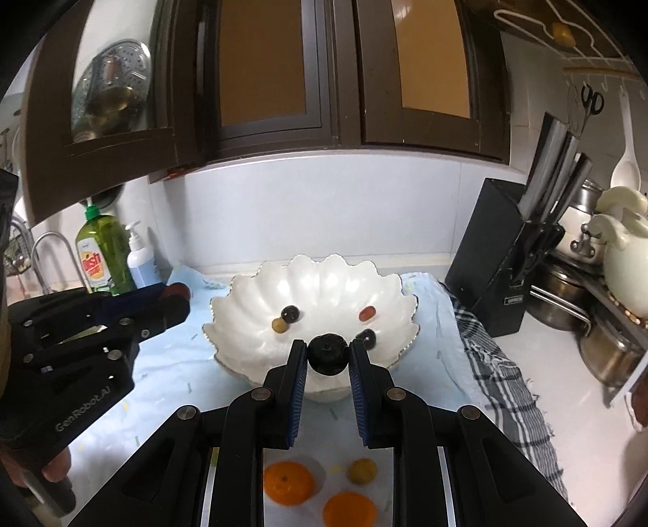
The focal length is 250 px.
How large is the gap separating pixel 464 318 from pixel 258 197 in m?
0.395

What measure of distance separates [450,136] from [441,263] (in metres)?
0.264

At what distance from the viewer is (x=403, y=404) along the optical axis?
6.9cm

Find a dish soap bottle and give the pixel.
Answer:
(103, 255)

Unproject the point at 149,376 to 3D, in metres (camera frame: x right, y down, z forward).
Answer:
(-0.260, 0.142, 0.275)

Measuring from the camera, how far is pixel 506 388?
0.241 meters

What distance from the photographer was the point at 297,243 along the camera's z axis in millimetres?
444

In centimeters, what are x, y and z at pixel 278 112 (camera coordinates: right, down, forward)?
(-10.8, -36.2, 44.8)

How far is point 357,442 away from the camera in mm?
212

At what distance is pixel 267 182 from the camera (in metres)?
0.384

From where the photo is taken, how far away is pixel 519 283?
0.288 metres

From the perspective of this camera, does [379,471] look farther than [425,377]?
No

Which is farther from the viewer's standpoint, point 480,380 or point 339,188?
point 339,188

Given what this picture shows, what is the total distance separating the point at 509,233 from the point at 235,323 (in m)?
0.393

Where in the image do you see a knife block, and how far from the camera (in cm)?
(501, 259), 27.1 cm

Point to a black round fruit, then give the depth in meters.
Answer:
(327,353), 0.115 meters

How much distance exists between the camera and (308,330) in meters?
0.364

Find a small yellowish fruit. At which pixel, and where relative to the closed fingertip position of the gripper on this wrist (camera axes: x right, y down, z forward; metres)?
[361,470], offset (0.029, 0.133, 0.043)

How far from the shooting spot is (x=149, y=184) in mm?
363

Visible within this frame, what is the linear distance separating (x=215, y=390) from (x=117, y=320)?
219 mm

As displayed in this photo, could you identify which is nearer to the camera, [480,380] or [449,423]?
[449,423]
